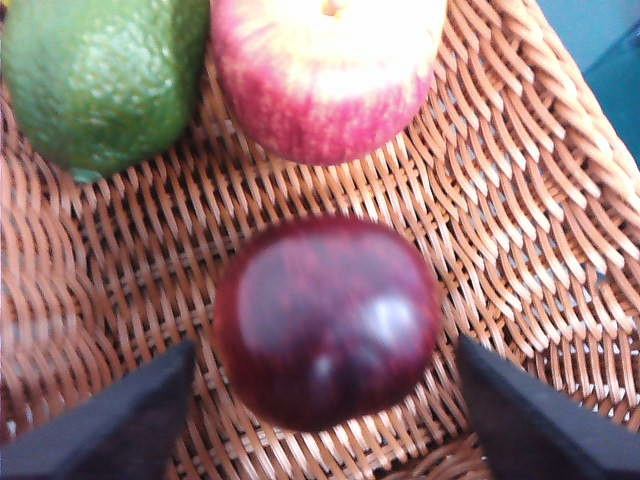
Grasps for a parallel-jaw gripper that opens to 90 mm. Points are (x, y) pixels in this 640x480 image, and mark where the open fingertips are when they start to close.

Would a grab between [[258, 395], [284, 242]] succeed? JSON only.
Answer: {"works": false, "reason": "too_narrow"}

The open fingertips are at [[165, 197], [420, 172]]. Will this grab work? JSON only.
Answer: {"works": false, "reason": "misses"}

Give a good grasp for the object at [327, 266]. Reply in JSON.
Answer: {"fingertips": [[274, 200], [367, 451]]}

